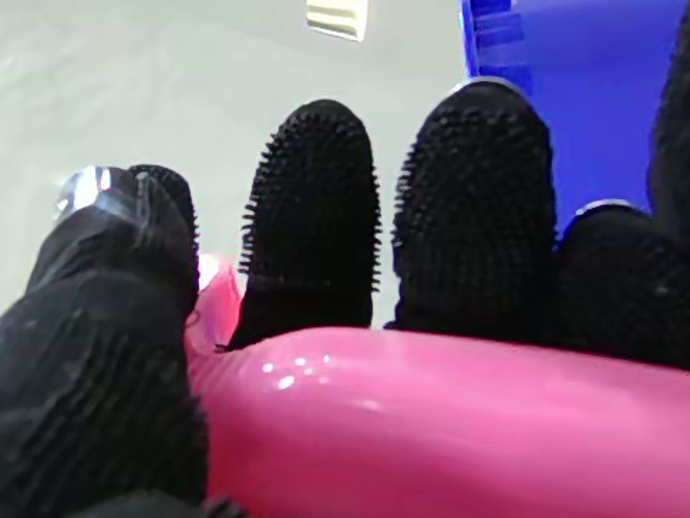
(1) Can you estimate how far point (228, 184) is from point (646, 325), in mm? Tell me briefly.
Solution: Straight-line distance, point (646, 325) to point (228, 184): 568 millimeters.
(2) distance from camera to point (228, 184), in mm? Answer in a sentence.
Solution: From the viewpoint of this photo, point (228, 184) is 650 millimeters away.
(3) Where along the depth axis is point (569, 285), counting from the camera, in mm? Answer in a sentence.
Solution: The distance between the lens and point (569, 285) is 111 millimeters.
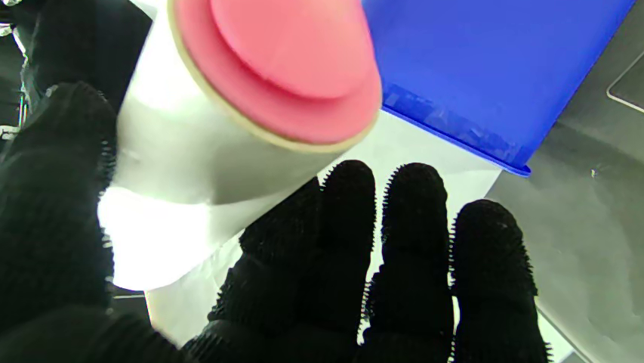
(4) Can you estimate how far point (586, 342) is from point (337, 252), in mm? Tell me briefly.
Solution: Straight-line distance, point (337, 252) to point (586, 342): 413 millimeters.
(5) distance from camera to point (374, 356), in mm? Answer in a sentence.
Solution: From the viewpoint of this photo, point (374, 356) is 106 millimeters away.
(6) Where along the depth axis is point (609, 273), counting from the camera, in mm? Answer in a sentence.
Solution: The distance between the lens and point (609, 273) is 425 millimeters.
